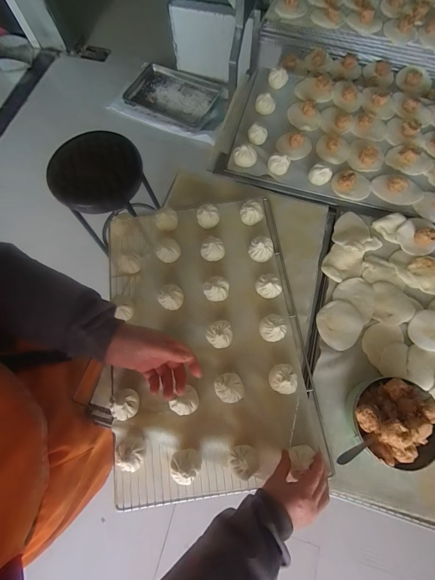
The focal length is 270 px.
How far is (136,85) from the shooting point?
1.997m

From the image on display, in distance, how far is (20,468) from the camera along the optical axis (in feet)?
0.871

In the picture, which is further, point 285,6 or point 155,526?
point 155,526

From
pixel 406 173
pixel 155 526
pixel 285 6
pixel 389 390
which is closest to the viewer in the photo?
pixel 389 390

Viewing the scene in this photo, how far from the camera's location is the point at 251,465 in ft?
1.512

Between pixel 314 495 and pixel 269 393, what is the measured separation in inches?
6.41

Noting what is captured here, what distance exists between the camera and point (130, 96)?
6.603 ft

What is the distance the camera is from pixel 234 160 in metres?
0.690

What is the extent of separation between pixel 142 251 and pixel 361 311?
0.490 metres

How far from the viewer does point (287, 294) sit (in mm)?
597

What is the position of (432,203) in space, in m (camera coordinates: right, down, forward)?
(0.515, -0.206, 0.654)

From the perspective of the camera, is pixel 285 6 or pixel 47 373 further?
pixel 285 6

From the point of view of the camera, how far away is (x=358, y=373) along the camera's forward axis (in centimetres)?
54.3

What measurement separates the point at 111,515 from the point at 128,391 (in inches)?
39.38

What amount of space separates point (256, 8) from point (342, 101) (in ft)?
3.364

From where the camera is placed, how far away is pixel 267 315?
56.4 cm

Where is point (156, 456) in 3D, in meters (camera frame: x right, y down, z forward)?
(-0.111, 0.304, 0.497)

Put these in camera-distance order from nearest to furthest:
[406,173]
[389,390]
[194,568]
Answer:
[194,568], [389,390], [406,173]

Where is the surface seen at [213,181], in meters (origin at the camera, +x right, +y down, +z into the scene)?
(-0.010, -0.278, 0.696)

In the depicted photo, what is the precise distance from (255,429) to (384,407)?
22.9cm

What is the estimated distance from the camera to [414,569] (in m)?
1.122

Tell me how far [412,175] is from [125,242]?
0.734 m

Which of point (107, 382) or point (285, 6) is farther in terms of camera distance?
point (285, 6)
